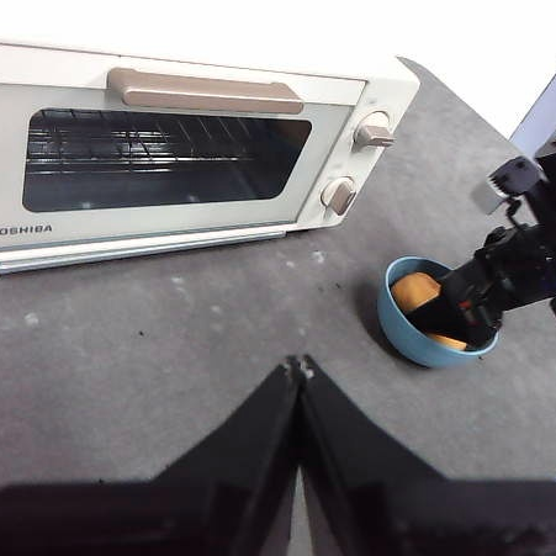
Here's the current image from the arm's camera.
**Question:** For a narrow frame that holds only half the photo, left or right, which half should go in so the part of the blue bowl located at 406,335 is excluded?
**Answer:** left

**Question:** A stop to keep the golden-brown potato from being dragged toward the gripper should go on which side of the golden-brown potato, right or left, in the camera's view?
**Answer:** left

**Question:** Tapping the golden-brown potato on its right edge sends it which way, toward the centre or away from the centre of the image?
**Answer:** toward the centre

